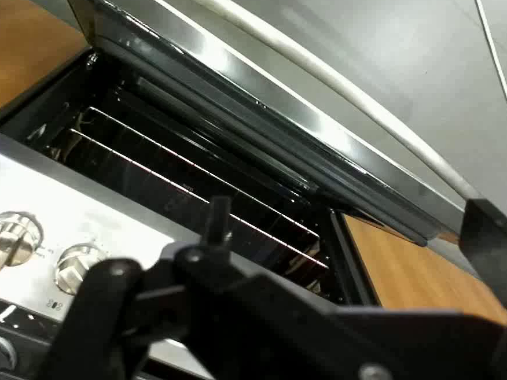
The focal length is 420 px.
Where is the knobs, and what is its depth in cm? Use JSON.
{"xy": [10, 238], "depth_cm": 39.3}
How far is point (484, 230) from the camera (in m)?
0.15
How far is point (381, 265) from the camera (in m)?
1.06
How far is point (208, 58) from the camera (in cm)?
49.6
